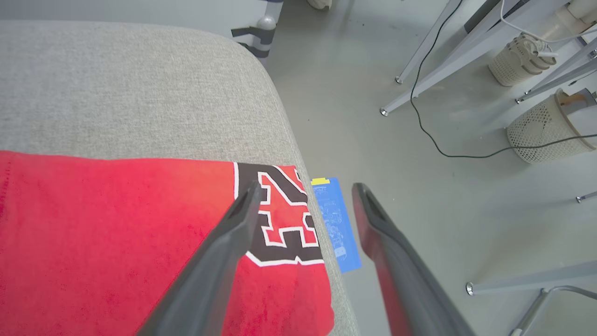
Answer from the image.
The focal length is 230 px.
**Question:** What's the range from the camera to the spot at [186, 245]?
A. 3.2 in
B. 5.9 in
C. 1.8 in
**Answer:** B.

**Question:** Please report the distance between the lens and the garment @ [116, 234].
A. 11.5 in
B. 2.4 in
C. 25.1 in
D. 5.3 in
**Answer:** D.

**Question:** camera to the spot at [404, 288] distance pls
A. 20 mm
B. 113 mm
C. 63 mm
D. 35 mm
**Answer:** C.

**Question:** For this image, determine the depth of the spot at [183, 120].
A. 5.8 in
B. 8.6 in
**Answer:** B.

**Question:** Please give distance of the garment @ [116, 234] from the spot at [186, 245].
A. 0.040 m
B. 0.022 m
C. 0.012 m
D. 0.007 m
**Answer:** A.

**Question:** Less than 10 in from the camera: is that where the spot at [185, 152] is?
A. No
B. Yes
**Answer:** B.

